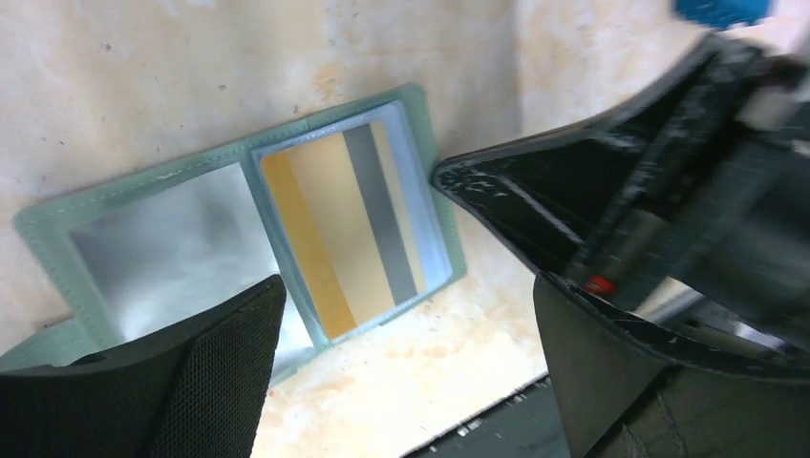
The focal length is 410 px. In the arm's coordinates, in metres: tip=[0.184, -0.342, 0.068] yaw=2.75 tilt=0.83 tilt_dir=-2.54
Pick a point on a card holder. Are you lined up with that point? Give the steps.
Card holder: at (305, 202)
Where the gripper would land if lowered straight down: (352, 250)
Error right in the picture: about -0.021 m
Error up in the picture: about 0.024 m
Picture right, in the arm's axes = (cos(yaw), sin(yaw)) = (cos(2.75), sin(2.75)) = (-0.924, 0.382)
Picture up, in the arm's axes = (-sin(yaw), cos(yaw)) = (-0.382, -0.924)
Move = error right * picture right + error up * picture up = -0.021 * (-0.924, 0.382) + 0.024 * (-0.382, -0.924) = (0.010, -0.030) m
Goal = tip + move = (0.184, -0.342) + (0.010, -0.030) = (0.194, -0.372) m
Distance to move = sqrt(0.010^2 + (-0.030)^2) = 0.032 m
Lined up (within 0.02 m)? 0.032 >= 0.02, so no
